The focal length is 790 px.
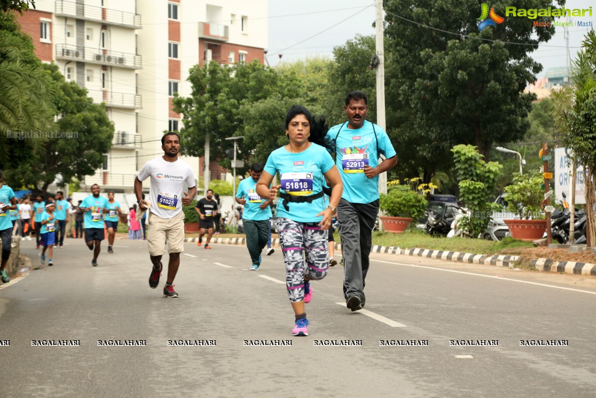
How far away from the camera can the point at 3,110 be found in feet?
49.8

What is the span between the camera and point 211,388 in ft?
16.4

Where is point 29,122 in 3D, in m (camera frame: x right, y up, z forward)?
(-5.37, 1.53, 15.75)

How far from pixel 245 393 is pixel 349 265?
3.36m

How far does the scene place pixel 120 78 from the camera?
6369 cm

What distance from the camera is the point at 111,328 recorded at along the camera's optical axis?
7.53m

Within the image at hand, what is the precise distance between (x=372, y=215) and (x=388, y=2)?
91.4 feet

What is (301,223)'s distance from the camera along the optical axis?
686cm

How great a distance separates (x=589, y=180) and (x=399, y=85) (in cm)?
2082

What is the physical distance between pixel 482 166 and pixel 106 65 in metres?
47.1

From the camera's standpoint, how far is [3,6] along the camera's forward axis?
1002 cm

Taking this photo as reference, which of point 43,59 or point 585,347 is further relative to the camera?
point 43,59

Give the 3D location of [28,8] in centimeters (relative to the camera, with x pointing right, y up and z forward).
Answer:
(-367, 259, 1074)

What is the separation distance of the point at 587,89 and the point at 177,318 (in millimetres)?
10765

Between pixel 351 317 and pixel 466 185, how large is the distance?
13271 mm

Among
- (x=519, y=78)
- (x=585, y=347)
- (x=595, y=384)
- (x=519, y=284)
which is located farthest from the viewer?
(x=519, y=78)

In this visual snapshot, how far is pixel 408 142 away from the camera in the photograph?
1571 inches

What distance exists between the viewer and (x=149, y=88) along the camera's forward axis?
215 ft

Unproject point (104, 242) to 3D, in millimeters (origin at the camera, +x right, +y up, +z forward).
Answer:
(-8103, -1795, 32969)

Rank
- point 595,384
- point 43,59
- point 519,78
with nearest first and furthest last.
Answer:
point 595,384 < point 519,78 < point 43,59

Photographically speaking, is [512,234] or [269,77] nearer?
[512,234]

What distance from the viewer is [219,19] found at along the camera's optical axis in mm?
69625

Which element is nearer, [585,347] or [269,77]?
[585,347]
